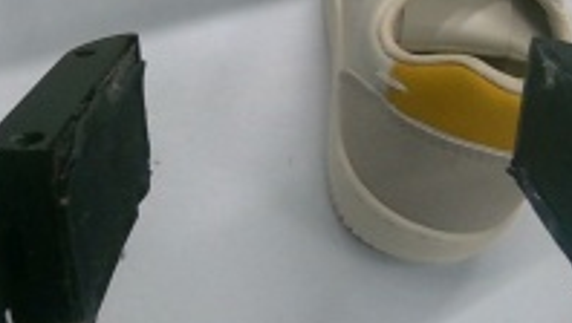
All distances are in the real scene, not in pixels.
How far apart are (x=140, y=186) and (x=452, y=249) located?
10.8 cm

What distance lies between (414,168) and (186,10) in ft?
0.364

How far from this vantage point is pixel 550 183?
0.097m

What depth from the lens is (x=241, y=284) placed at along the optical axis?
0.183 meters

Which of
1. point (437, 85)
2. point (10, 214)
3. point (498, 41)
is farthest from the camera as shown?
point (498, 41)

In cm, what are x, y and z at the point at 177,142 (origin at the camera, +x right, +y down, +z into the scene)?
(-3.4, -0.6, 20.1)

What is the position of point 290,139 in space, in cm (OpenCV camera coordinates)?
(0.2, -0.8, 21.0)

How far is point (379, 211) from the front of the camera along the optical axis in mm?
178

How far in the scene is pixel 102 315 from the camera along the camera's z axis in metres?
0.171

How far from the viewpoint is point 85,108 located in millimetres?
82

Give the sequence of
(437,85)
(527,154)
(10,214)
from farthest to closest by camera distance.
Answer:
(437,85) > (527,154) > (10,214)

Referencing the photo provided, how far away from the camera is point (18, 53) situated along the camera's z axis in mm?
204

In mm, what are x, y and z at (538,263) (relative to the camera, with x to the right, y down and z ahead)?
(82, 33, 206)

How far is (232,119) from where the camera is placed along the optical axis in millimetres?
209

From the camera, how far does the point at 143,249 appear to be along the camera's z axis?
182 mm

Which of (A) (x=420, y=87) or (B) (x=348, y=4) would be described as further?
(B) (x=348, y=4)

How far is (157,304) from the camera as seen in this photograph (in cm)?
17.6

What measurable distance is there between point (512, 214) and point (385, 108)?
5.2cm

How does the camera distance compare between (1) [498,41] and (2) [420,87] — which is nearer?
(2) [420,87]

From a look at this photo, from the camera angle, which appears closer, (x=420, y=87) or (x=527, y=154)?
(x=527, y=154)

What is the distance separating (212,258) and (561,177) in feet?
0.372

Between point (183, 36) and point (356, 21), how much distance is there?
70 mm
